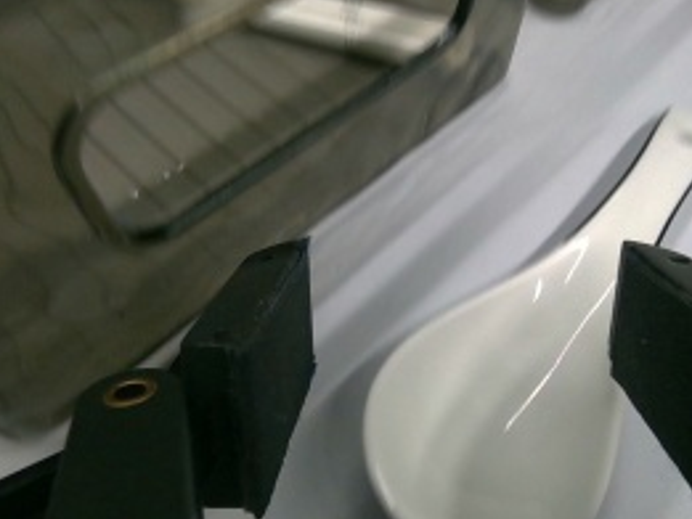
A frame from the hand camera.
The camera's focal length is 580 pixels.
Prompt: In three-dimensional space, how far apart are the white spoon located at (x=515, y=419) and the spot at (x=619, y=191)? A rough figure will do.
Response: 3 inches

Prompt: In three-dimensional space, how far apart are the spot at (x=202, y=139) and the spot at (x=412, y=91)?
A: 1 inch
B: 2 inches
Response: B

Prompt: In three-dimensional space, how far apart are the spot at (x=274, y=403) and the spot at (x=690, y=382)?
A: 4 inches
B: 2 inches
C: 8 inches
D: 15 inches
Response: B

